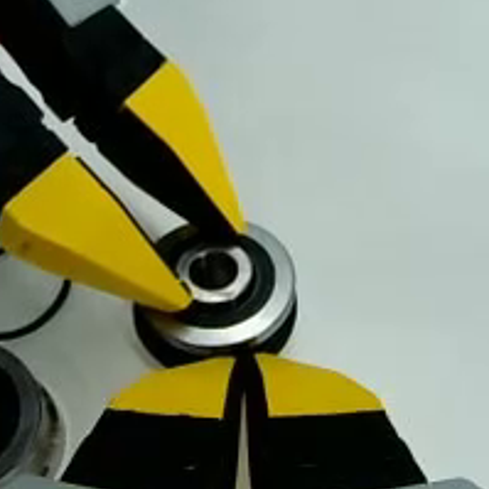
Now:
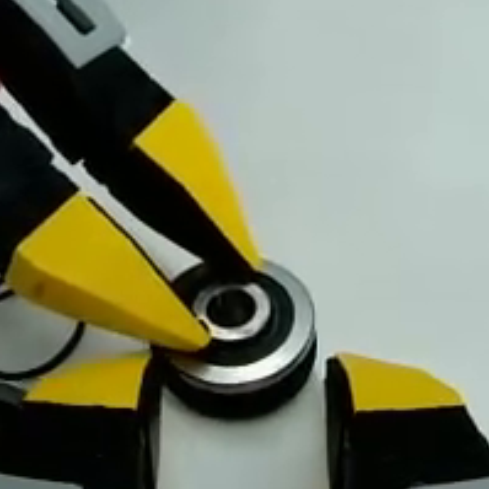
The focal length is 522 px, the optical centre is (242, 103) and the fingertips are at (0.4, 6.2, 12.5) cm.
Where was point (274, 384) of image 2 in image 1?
[254, 347]
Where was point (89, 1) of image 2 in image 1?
out of view
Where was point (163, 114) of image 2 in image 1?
[155, 75]
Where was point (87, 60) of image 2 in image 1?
[81, 19]
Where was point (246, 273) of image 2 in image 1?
[230, 236]
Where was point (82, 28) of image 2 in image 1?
out of view
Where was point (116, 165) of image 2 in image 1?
[106, 125]
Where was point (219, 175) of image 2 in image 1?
[208, 138]
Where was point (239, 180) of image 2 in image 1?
[227, 144]
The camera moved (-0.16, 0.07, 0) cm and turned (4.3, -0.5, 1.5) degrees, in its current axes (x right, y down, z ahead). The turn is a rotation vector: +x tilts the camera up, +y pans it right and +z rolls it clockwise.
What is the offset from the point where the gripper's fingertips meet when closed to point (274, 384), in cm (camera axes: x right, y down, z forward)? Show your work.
In image 1: (254, 347)
Lens distortion: too large to triangulate
Estimated depth ≈ 11.3 cm
Right of the camera ≈ 0.8 cm
Down from the camera ≈ 6.8 cm
From the fingertips = (right, down, depth) − fingertips = (0.8, 6.8, 11.3) − (0.4, 6.2, 12.5) = (0.4, 0.6, -1.2) cm
Would closing now pinch that exact spot? yes
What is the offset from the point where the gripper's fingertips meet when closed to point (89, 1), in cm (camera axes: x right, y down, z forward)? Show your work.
In image 1: out of view, so can't triangulate
Estimated depth ≈ 13.8 cm
Right of the camera ≈ -4.2 cm
Down from the camera ≈ -2.8 cm
From the fingertips = (right, down, depth) − fingertips = (-4.2, -2.8, 13.8) − (0.4, 6.2, 12.5) = (-4.6, -9.0, 1.3) cm
Would closing now pinch that exact spot? no
